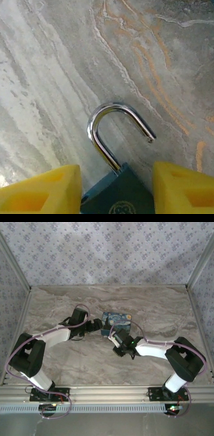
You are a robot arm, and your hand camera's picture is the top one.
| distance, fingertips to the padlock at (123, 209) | 1.3 centimetres |
